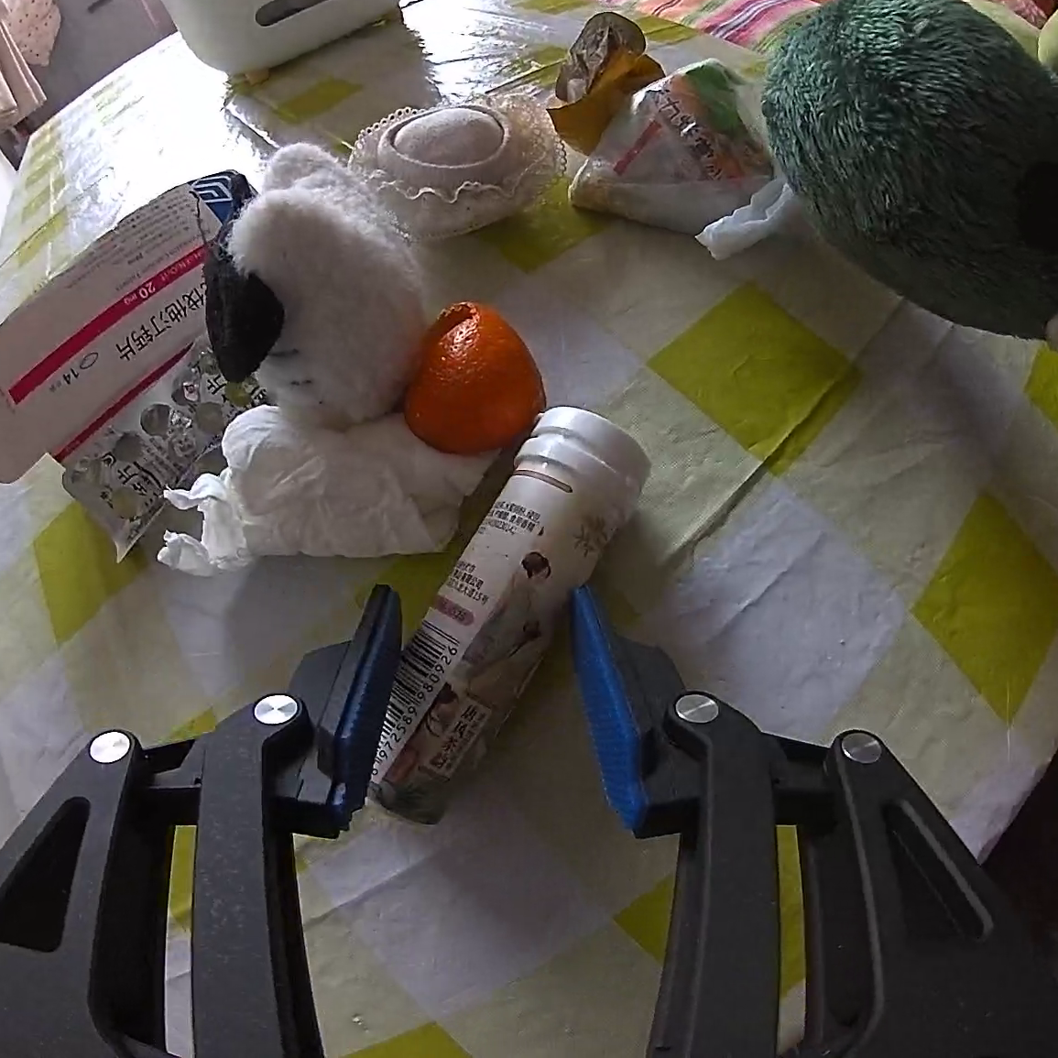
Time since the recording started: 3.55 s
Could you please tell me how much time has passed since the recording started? 3.55 s have passed since the recording started.
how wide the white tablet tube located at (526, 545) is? approximately 2.8 cm
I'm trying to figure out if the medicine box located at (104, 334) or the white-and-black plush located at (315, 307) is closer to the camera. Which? the white-and-black plush
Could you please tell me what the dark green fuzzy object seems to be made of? It seems to be made of soft, plush fabric.
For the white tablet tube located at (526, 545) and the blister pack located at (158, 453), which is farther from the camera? the blister pack
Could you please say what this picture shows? The picture shows a black gripper with blue pads reaching around a printed tube with a white cap on a table cluttered with small household items.
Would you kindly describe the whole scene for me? A table with a checked green, white and grey covering holds a printed tube, an orange peel, crumpled white tissue, a medicine box, a blister pack and some plush items. A small lace-trimmed hat, a crumpled wrapper and part of a white container are towards the back. The open jaws of a gripper reach in from the bottom, on either side of the tube.
